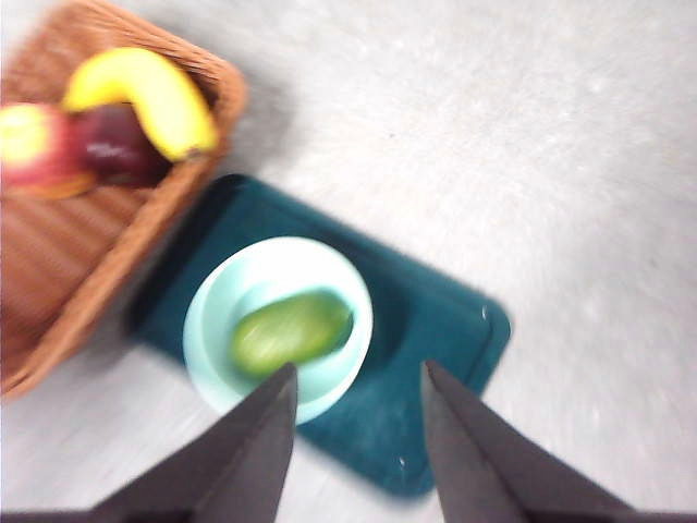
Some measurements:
If the teal bowl at pixel (279, 267) were picked up and set down at the dark tray at pixel (429, 316), which way would it have moved across the image: left or right? Right.
Is the gripper's fingertip position past the teal bowl at pixel (279, 267) after moving 9 cm forward? Nope.
